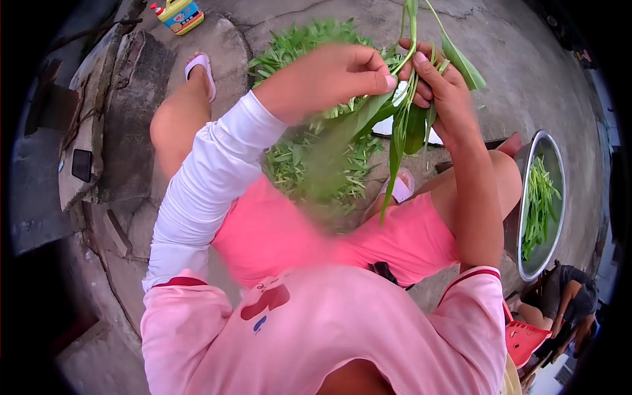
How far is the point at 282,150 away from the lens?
0.606 metres

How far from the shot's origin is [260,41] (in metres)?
0.544

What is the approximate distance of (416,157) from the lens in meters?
0.620

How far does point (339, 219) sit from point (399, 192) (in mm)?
205

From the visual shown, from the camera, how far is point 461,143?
17.3 cm

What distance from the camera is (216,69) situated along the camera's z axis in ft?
1.674

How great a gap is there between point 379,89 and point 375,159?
491 millimetres

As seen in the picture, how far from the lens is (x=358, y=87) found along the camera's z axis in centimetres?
13.8

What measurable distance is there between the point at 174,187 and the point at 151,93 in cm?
61.0

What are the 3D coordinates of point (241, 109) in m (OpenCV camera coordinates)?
(-0.057, -0.068, 0.135)

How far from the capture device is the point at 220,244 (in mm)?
288

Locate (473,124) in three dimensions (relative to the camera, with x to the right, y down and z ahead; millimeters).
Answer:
(162, -78, 152)

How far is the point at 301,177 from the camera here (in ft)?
2.008

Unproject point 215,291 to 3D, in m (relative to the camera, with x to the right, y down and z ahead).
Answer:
(-0.112, 0.102, 0.185)

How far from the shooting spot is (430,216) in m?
0.311

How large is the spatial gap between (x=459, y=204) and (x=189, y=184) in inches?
13.14
